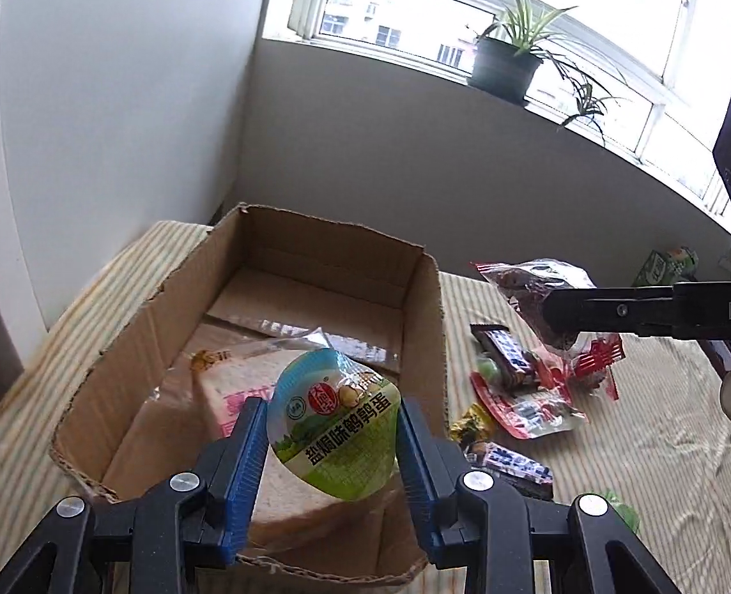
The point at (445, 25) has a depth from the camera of 122.2 cm.
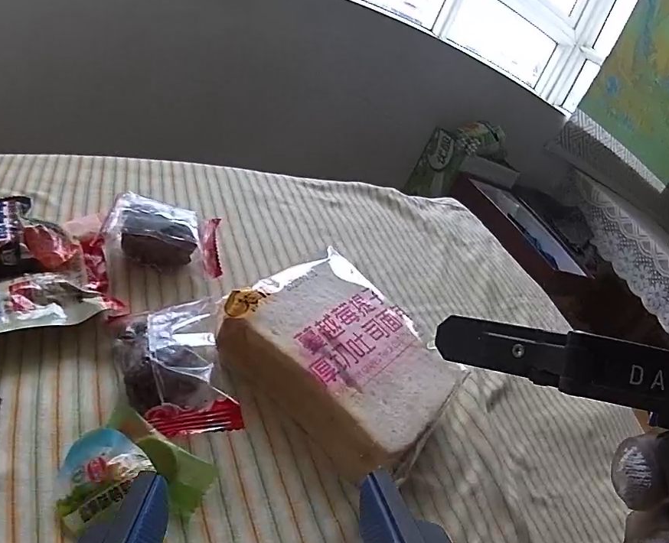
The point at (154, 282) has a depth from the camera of 25.5 cm.
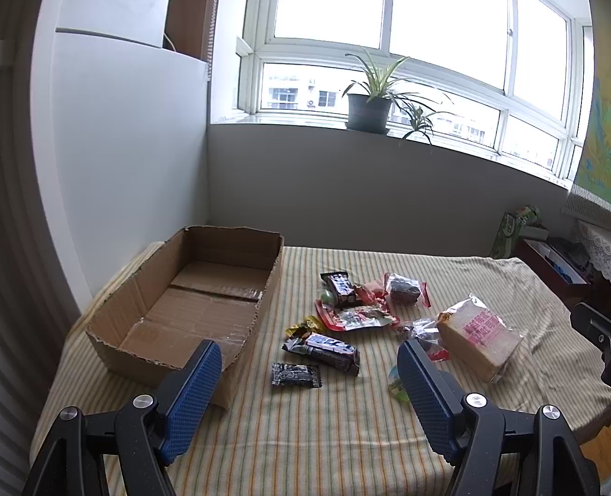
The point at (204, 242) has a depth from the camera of 43.8 cm.
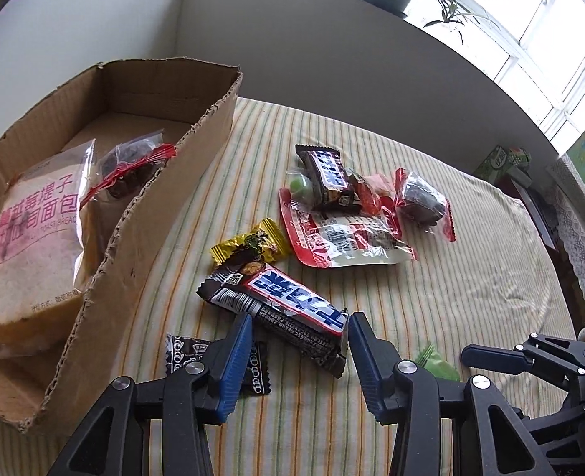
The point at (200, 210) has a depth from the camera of 16.5 cm.
